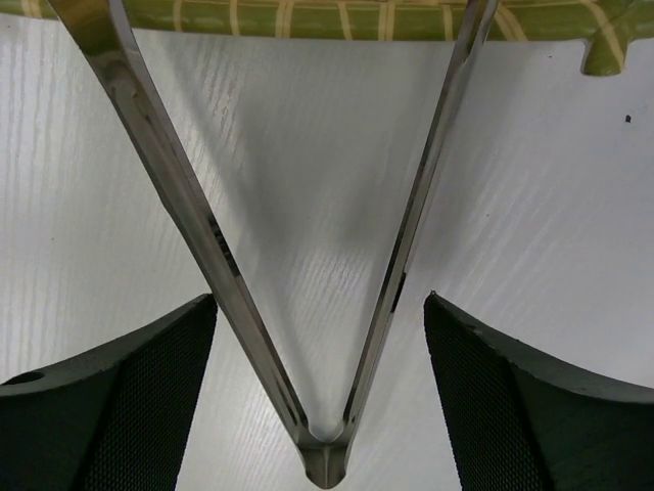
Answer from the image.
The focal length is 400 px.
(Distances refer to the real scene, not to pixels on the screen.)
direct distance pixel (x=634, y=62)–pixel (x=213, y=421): 22.8 centimetres
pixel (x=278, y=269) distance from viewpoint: 16.3 centimetres
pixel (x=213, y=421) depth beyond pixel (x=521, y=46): 7.5 centimetres
